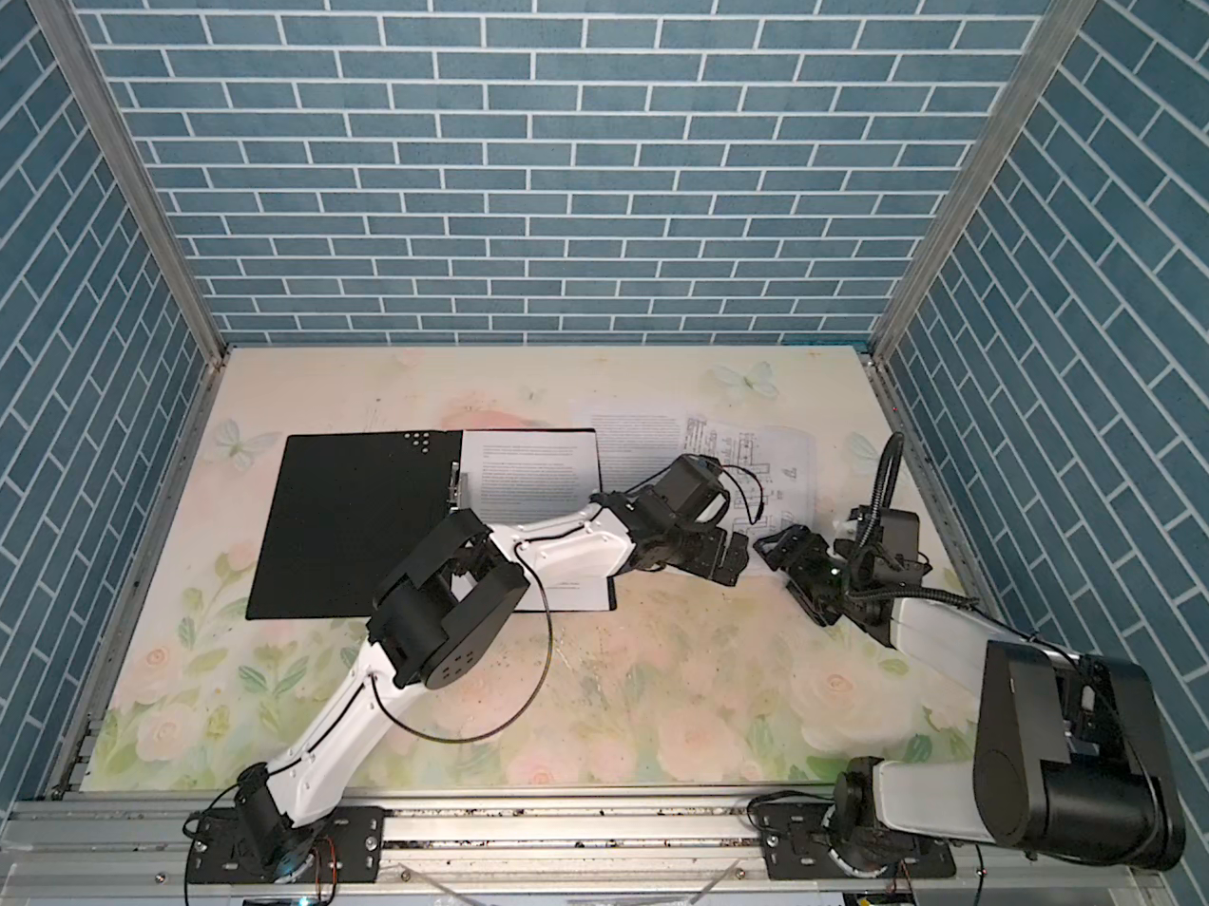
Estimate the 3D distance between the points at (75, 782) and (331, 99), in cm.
89.2
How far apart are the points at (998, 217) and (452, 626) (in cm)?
94.6
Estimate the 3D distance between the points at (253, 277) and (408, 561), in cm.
75.3
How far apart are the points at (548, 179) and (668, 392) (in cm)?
40.6
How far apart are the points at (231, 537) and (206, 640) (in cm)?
15.0
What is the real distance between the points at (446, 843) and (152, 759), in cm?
35.5
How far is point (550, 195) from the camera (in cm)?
104.5
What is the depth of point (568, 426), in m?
1.121
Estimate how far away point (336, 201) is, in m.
1.054
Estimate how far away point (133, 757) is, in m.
0.812
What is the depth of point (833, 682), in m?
0.871
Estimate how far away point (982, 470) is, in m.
1.022
